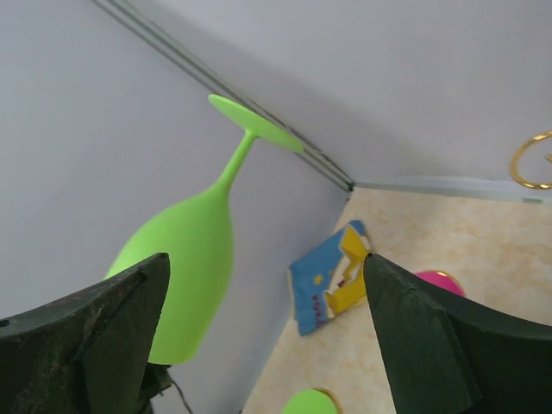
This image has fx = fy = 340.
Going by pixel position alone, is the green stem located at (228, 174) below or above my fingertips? The green stem located at (228, 174) appears above the fingertips in the 2D image.
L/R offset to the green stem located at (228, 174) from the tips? Centering the tool tip on the green stem located at (228, 174) calls for a sideways translation of 3.1 cm to the left.
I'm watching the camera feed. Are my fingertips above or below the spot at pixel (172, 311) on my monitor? In the photo, the fingertips are above the spot at pixel (172, 311).
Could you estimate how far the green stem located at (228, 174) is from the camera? From where the picture was taken, the green stem located at (228, 174) is about 24.9 cm away.
